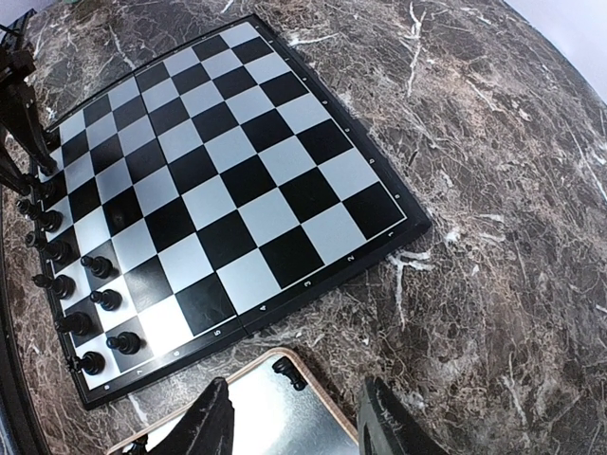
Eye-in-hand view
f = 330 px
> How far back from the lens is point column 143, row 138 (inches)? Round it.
10 in.
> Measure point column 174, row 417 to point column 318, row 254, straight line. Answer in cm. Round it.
15 cm.
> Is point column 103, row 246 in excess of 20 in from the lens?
No.
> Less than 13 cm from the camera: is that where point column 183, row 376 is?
No.
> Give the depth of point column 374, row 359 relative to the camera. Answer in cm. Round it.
20 cm.
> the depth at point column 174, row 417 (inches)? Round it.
7 in.
